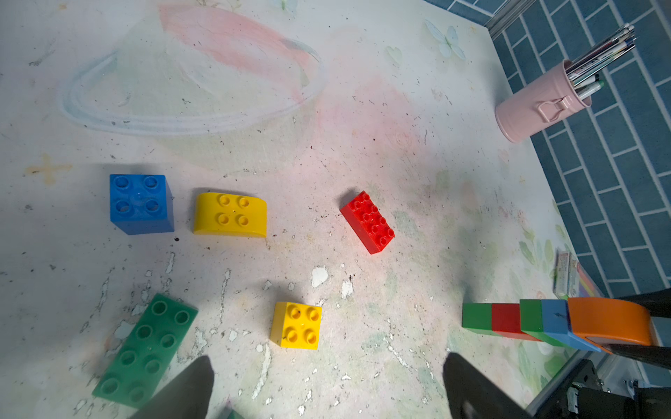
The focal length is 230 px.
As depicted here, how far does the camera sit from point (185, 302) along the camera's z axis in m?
0.193

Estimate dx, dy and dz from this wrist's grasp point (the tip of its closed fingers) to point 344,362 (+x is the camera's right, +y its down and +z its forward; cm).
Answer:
(1.6, 8.0, 14.2)

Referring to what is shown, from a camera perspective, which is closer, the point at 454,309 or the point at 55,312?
the point at 55,312

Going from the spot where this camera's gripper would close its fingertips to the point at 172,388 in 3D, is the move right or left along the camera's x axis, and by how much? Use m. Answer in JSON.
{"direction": "left", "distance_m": 0.049}

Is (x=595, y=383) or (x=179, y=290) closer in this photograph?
(x=179, y=290)

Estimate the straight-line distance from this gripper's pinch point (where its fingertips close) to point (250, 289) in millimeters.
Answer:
140

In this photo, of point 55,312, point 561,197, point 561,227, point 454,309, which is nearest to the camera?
point 55,312

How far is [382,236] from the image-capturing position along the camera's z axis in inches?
10.57

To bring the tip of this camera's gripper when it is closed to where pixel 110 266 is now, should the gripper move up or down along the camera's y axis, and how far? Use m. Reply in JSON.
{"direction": "up", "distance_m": 0.021}

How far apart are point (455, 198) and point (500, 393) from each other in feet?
1.171

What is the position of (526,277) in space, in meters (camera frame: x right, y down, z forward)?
(0.351, 0.087, 0.416)

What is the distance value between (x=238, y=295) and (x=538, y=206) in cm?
61.4

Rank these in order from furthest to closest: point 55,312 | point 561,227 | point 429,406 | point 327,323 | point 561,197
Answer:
point 561,197, point 561,227, point 429,406, point 327,323, point 55,312

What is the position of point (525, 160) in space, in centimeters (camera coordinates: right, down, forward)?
(44.5, -13.4, 53.0)

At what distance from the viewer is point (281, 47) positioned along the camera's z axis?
0.302 meters

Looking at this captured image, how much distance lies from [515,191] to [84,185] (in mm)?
638

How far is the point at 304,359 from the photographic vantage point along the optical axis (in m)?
0.222

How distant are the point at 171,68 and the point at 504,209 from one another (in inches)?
21.13

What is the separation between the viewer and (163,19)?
0.804 feet

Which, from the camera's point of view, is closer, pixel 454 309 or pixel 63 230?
pixel 63 230

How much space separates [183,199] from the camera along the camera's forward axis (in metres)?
0.211

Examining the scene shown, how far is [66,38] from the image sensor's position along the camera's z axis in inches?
8.04

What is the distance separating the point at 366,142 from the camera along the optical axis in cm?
32.5

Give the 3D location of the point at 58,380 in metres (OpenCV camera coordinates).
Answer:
(-0.177, 0.095, 0.153)

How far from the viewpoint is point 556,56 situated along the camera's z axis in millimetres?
565

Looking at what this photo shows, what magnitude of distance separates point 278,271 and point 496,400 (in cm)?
19.1

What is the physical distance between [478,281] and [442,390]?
15.7 cm
